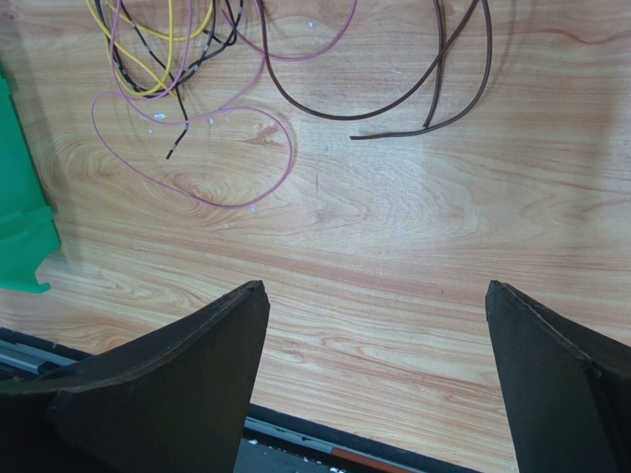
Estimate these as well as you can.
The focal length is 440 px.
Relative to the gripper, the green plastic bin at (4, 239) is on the left.
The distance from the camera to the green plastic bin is 29 cm.
